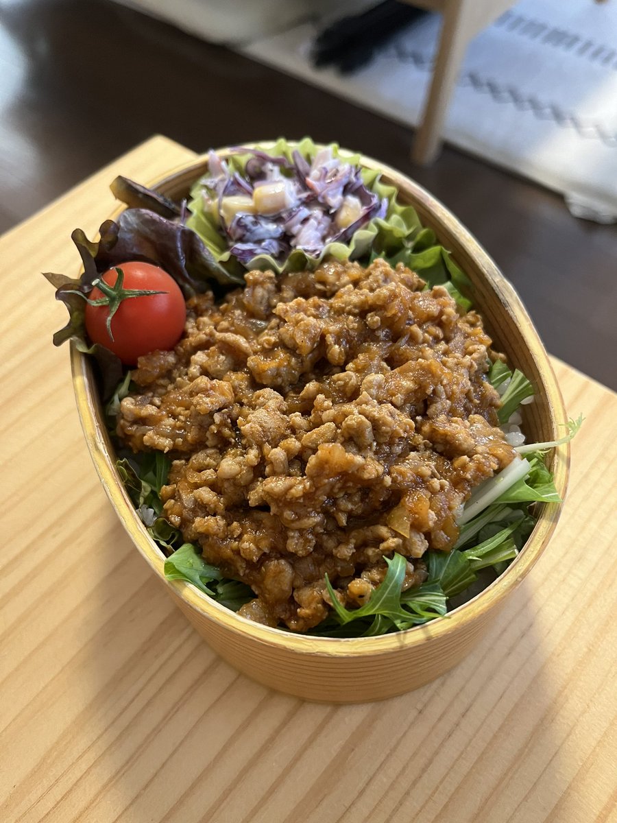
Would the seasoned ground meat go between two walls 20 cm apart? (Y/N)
Y
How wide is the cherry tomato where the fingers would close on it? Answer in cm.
About 2.7 cm
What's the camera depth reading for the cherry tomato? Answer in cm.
About 29.1 cm
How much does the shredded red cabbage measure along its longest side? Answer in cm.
About 5.9 cm
